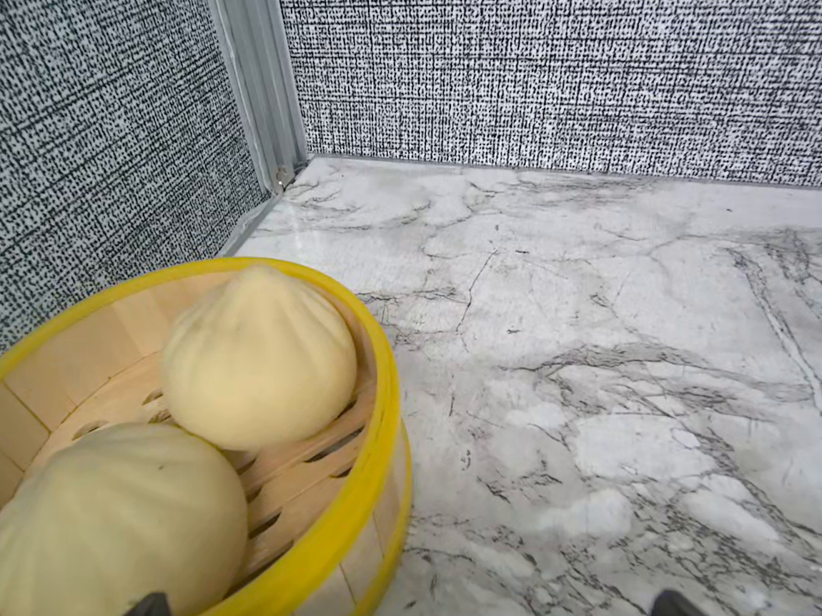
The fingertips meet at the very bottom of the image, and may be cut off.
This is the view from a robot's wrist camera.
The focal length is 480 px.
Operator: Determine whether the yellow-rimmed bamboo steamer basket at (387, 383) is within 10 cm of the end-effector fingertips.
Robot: yes
